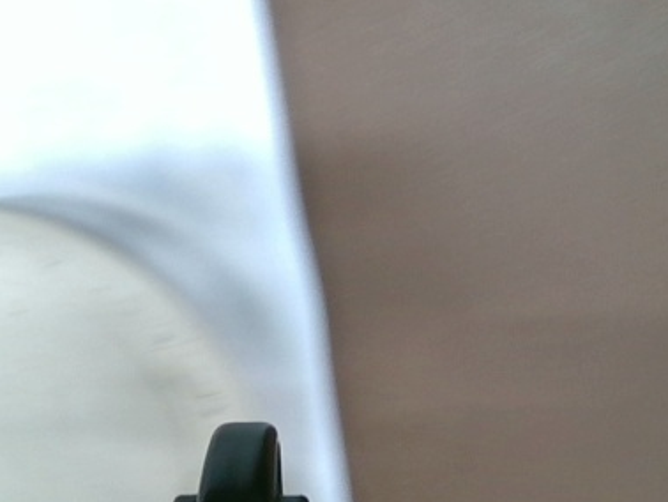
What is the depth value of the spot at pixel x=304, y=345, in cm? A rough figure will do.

27 centimeters

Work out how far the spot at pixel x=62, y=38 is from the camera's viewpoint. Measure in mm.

245 millimeters

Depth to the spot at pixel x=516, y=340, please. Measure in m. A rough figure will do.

0.26 meters

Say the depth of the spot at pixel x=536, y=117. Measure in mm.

248 millimeters

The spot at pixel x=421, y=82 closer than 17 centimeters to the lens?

no

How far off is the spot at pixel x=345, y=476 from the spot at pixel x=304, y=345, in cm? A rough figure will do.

6 centimeters

